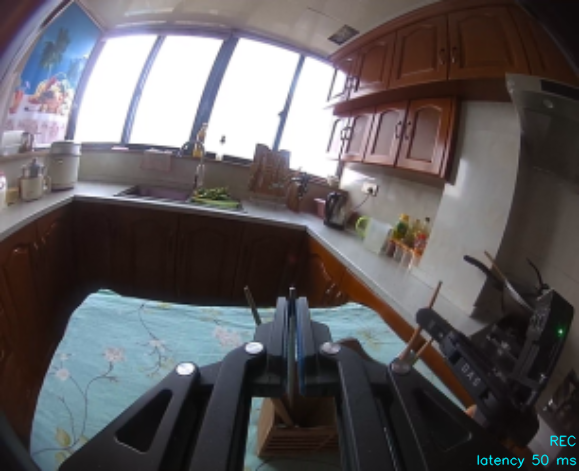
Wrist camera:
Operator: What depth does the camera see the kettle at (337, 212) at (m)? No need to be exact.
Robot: Around 1.5 meters.
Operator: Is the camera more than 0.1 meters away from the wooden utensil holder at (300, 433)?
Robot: Yes.
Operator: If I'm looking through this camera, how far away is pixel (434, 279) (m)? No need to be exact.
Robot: Around 0.9 meters.
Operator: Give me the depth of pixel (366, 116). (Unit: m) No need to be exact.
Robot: Around 1.3 meters.
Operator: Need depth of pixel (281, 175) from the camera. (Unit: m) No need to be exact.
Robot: Around 1.6 meters.
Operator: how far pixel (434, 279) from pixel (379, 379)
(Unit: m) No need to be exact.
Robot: Around 1.0 meters.
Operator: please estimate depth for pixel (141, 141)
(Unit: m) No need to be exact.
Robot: Around 1.4 meters.
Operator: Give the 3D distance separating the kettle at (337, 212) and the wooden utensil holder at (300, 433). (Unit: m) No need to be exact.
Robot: Around 1.4 meters.
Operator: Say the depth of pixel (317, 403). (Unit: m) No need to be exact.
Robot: Around 0.2 meters.
